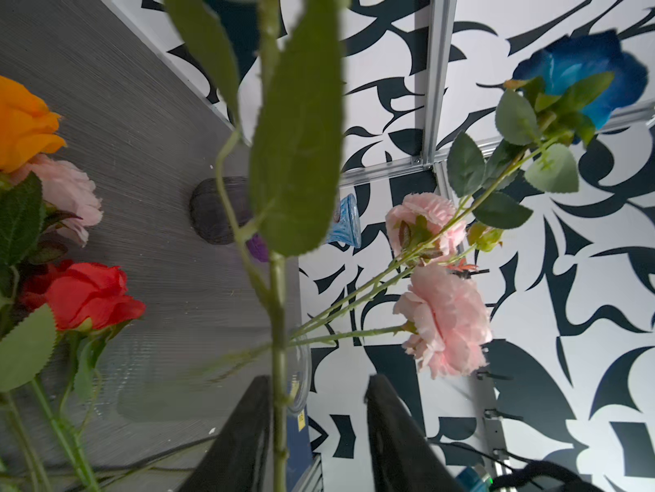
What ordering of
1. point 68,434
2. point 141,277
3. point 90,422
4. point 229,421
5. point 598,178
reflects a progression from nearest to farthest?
1. point 229,421
2. point 68,434
3. point 90,422
4. point 141,277
5. point 598,178

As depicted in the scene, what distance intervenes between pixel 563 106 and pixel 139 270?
42.0 centimetres

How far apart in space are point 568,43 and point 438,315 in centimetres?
19.4

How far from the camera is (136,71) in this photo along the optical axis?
0.35m

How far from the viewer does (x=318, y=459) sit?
76.3cm

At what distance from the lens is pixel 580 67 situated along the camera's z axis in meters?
0.18

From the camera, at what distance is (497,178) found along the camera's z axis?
20.7 centimetres

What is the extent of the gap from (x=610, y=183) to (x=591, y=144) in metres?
0.11

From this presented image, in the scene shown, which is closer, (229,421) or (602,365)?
(229,421)

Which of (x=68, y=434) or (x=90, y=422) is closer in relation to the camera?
(x=68, y=434)

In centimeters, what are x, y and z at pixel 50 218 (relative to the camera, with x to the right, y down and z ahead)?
(-21.4, -2.0, 20.3)

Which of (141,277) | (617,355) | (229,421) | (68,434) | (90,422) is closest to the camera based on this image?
(229,421)

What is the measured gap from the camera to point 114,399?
10.84 inches

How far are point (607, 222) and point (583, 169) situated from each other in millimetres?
137

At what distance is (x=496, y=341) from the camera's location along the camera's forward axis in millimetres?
711

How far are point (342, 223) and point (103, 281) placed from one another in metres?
0.37

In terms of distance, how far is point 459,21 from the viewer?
433 millimetres

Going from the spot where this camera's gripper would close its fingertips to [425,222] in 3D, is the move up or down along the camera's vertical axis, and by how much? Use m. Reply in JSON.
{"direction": "up", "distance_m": 0.068}

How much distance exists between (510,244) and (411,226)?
0.62 m

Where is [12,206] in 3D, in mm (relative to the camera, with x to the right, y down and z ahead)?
(-204, -24, 169)

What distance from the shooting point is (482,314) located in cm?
19.7

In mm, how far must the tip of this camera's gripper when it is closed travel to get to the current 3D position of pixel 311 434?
830

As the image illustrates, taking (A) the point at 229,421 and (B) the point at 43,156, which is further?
(B) the point at 43,156

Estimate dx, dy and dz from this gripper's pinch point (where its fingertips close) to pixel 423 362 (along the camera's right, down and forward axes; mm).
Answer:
(74, 32, 110)

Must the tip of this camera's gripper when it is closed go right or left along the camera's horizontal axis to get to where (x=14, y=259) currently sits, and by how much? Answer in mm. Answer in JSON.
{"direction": "left", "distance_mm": 199}

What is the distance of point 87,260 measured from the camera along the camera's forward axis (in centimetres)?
26.5

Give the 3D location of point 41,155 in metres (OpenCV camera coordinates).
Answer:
(-0.225, -0.067, 0.205)
